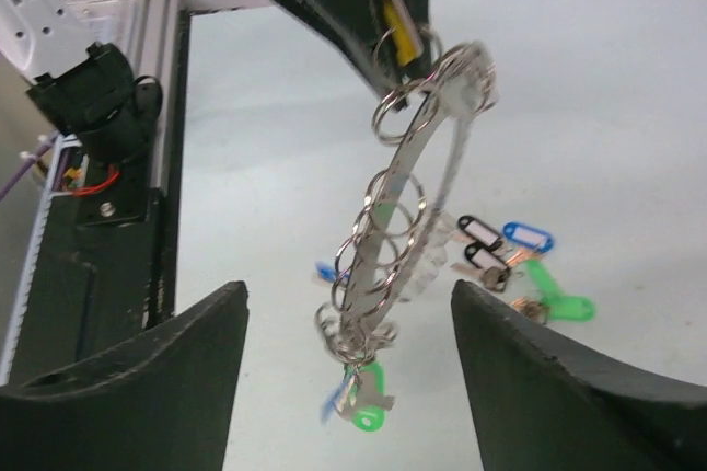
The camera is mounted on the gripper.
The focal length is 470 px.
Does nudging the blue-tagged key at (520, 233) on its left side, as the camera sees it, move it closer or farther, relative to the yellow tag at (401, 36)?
Farther

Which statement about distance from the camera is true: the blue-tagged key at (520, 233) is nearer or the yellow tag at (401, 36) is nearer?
The yellow tag is nearer

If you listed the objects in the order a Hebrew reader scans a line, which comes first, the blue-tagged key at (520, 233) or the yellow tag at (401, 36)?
The blue-tagged key

